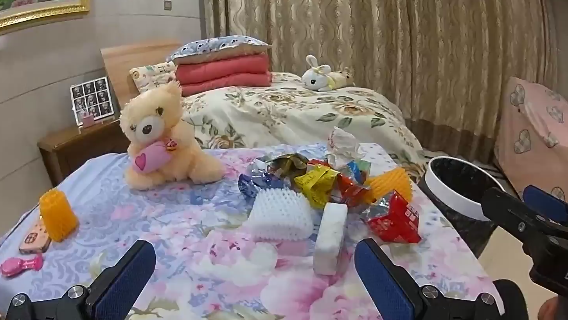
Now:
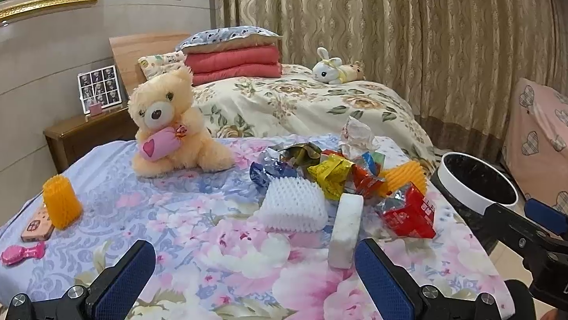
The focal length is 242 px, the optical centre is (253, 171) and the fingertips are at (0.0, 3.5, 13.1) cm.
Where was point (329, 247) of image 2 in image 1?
[314, 255]
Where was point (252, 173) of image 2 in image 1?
[241, 184]
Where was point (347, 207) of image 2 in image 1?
[331, 216]
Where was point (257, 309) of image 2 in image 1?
[246, 315]
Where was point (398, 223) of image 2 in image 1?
[383, 229]
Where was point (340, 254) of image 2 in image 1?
[325, 262]
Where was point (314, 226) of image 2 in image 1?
[300, 235]
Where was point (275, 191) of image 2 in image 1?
[261, 202]
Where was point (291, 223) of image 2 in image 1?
[278, 232]
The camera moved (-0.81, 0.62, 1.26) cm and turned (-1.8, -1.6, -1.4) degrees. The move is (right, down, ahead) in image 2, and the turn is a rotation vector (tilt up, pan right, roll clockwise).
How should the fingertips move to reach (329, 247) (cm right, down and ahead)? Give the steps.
In image 1: (314, 255)
Lens distortion: too large to triangulate
Estimated depth ≈ 22.8 cm
Right of the camera ≈ 7.7 cm
Down from the camera ≈ 7.7 cm
Offset = (right, down, depth) - fingertips = (7.7, 7.7, 22.8) - (0.0, 3.5, 13.1) = (7.7, 4.2, 9.7) cm
Between the fingers? no
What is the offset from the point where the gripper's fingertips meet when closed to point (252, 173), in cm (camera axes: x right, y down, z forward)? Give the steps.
In image 1: (241, 184)
Lens distortion: small
Without the rotation = (241, 184) rotated by (1.8, 1.6, 1.4) degrees = (248, 176)
Shift in x = 248 - 252 = -4 px, too small to triangulate
Estimated depth ≈ 38.2 cm
Right of the camera = (x - centre x) * depth / focal length = (252 - 253) * 38.2 / 242 = -0.2 cm
Down from the camera = (y - centre y) * depth / focal length = (173 - 171) * 38.2 / 242 = 0.3 cm
Offset = (right, down, depth) - fingertips = (-0.2, 0.3, 38.2) - (0.0, 3.5, 13.1) = (-0.2, -3.2, 25.1) cm
Between the fingers? no
